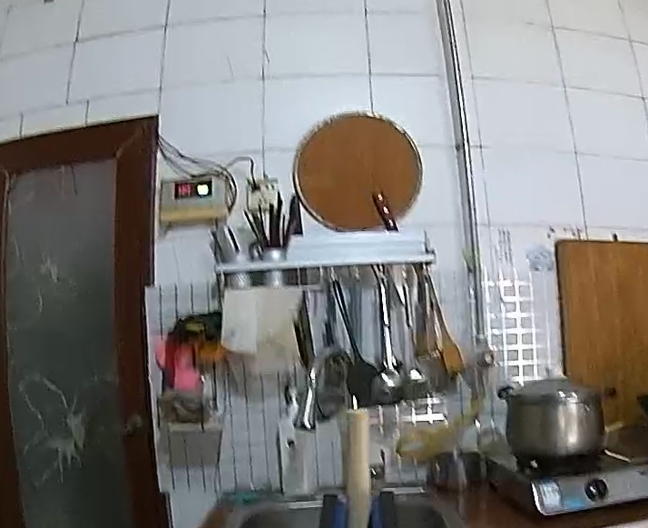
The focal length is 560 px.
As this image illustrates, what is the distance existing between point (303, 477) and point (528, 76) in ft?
4.687

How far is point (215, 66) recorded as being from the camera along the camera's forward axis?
5.524 feet

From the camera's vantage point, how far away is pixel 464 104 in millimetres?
1656

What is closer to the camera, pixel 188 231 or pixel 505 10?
pixel 188 231

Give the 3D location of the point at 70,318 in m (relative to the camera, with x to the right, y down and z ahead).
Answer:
(-0.769, 0.140, 1.570)

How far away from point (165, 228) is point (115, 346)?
1.221 feet

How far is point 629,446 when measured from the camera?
1.213 meters

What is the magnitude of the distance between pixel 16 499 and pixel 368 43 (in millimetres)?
1827

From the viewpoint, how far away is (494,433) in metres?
1.466

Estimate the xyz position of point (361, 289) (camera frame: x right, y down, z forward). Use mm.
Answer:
(101, 68, 1504)

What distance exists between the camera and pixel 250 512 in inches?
49.03

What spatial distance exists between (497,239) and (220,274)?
0.800 meters

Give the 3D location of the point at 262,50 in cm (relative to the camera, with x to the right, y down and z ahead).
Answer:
(-19.8, -68.7, 169.5)

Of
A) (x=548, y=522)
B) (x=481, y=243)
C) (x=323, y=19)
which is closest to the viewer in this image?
(x=548, y=522)

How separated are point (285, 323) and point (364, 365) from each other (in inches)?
8.99

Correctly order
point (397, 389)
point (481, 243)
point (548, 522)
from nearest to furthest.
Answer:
point (548, 522), point (397, 389), point (481, 243)

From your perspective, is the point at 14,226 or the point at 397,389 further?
the point at 14,226

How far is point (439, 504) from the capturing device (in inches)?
47.40

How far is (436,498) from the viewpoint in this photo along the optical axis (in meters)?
1.261

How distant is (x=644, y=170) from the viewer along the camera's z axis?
1.654 metres

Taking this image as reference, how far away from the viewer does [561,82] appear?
1.700m

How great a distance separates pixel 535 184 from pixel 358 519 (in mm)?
1672
